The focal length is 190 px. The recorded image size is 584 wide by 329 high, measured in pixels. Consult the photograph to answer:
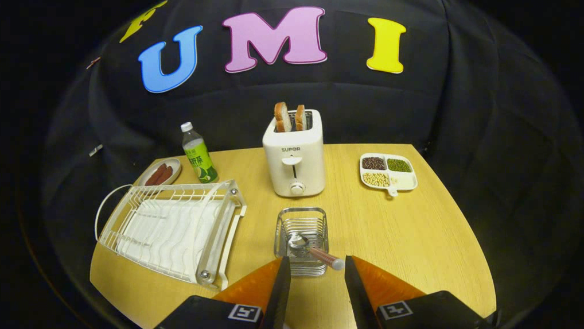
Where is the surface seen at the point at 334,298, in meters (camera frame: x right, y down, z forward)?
(0.055, 0.223, 0.202)

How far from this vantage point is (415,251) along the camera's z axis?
242mm

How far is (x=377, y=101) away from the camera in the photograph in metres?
0.64

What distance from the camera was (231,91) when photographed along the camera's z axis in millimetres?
612

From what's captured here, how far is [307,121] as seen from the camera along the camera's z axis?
1.439 ft

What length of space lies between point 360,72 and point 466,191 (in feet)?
2.35

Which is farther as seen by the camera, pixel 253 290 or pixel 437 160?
pixel 437 160

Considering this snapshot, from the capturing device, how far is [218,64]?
54.3cm

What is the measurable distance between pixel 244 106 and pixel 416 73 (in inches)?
26.94

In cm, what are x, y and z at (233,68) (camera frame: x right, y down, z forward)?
(-21.7, -39.2, 55.7)

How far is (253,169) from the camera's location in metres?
0.54

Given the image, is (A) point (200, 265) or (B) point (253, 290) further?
(A) point (200, 265)

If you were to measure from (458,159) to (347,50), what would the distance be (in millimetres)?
685

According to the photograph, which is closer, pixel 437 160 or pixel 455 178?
pixel 455 178

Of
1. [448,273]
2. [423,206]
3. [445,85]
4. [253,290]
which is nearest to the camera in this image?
[253,290]

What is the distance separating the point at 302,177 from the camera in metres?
0.38

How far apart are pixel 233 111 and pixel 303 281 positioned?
649 mm

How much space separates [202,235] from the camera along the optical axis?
1.051ft

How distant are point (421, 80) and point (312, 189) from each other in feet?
2.24

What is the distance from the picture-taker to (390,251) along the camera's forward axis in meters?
0.26

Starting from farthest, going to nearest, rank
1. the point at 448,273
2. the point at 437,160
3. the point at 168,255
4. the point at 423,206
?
the point at 437,160
the point at 423,206
the point at 168,255
the point at 448,273

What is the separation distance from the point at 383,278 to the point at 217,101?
2.403 feet

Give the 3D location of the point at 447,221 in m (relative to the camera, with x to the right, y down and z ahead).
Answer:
(0.328, 0.132, 0.279)
